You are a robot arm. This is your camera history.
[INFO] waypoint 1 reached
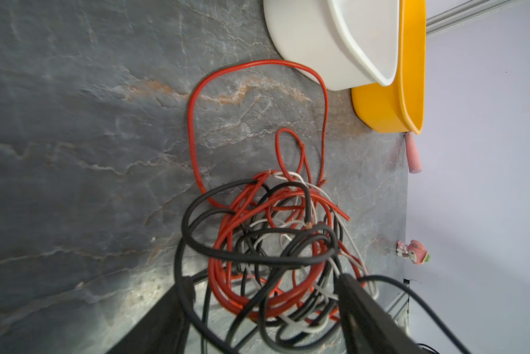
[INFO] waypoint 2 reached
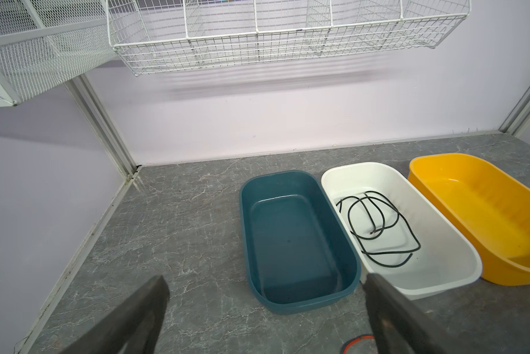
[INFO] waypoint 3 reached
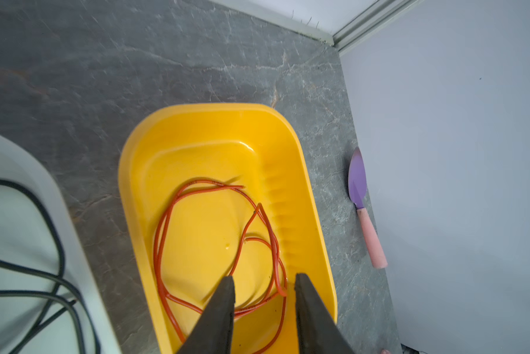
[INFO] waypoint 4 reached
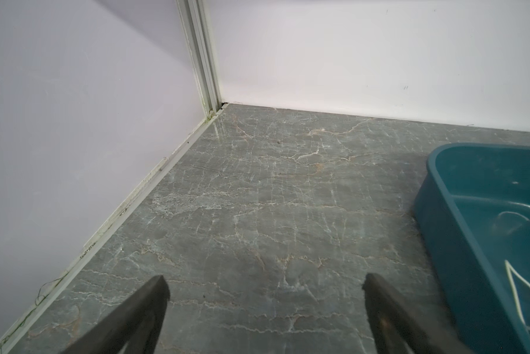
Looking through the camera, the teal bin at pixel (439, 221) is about 6.6 inches away.
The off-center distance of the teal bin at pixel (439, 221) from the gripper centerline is 6.0 inches to the right.
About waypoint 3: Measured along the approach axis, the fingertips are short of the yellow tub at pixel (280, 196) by 5.5 inches.
